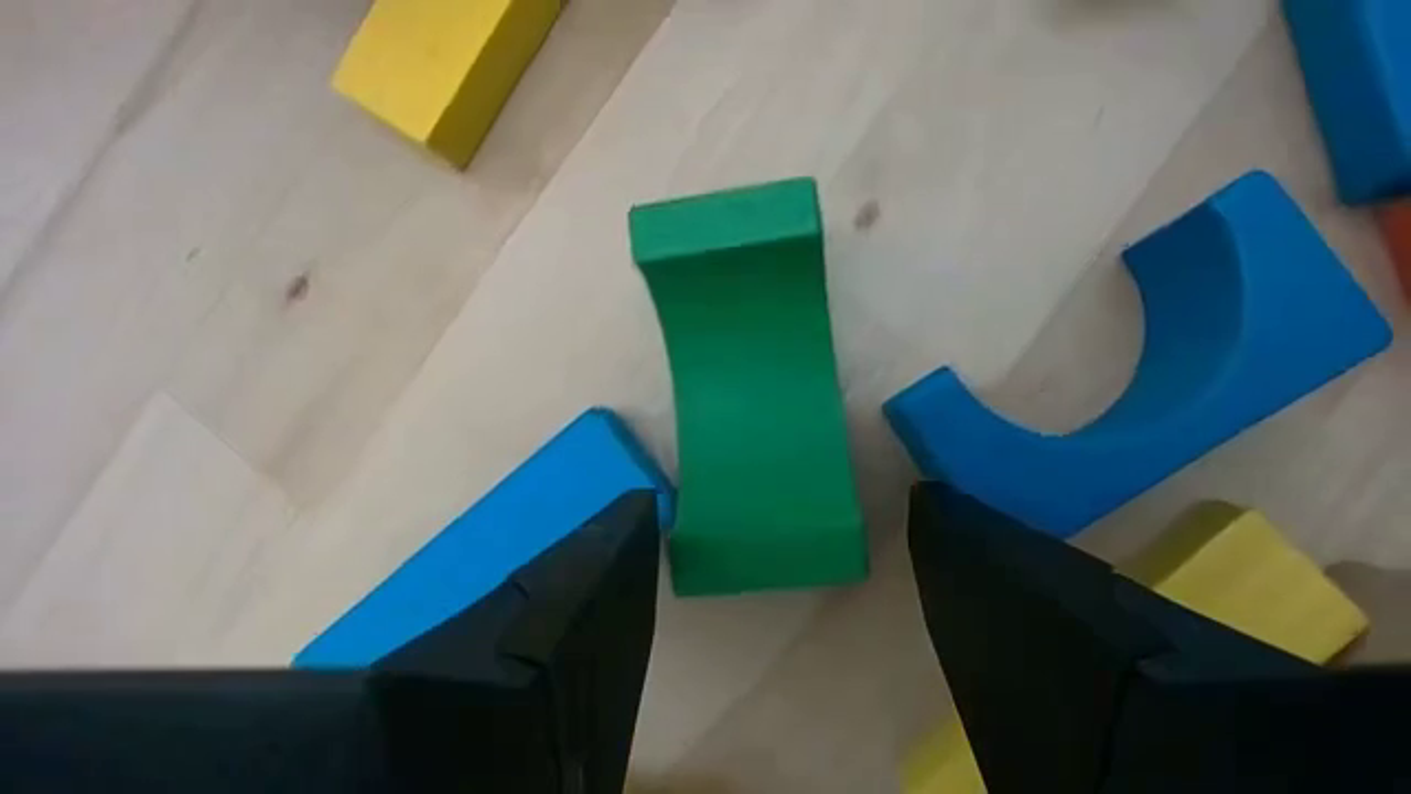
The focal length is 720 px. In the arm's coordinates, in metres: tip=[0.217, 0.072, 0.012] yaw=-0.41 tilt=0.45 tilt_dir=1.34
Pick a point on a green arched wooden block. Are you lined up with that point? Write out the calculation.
Green arched wooden block: pixel (750, 387)
Going straight down, the gripper lands at: (777, 528)
Gap right in the image ≈ -0.003 m
Gap up in the image ≈ 0.023 m
Image right, in the arm's axes = (cos(yaw), sin(yaw)) = (cos(-0.41), sin(-0.41)) = (0.917, -0.399)
Image up, in the arm's axes = (-sin(yaw), cos(yaw)) = (0.399, 0.917)
Move = gap right × image right + gap up × image up = -0.003 × (0.917, -0.399) + 0.023 × (0.399, 0.917) = (0.006, 0.022) m
Target = tip + move = (0.217, 0.072) + (0.006, 0.022) = (0.223, 0.094) m
Length of the move = √(0.006² + 0.022²) = 0.023 m
Lined up (within 0.02 m)? 0.023 ≥ 0.02, so no
